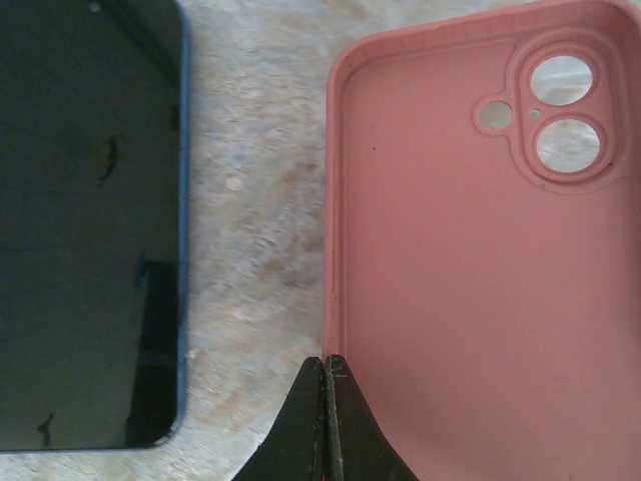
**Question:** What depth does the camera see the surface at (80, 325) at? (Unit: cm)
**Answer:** 12.1

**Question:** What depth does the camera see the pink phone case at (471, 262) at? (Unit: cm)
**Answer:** 9.0

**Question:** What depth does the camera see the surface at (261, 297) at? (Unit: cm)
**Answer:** 13.5

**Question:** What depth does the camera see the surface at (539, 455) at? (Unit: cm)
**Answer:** 8.2

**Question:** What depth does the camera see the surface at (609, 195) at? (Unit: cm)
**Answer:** 8.2

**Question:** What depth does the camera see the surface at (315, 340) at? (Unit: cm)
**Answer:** 13.6

